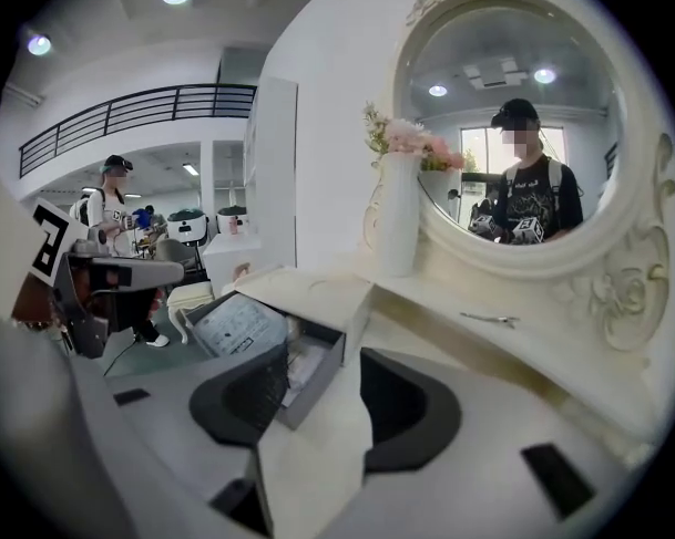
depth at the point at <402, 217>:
30 cm
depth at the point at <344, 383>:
20 cm
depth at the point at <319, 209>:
76 cm
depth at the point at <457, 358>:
24 cm
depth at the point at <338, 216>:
63 cm
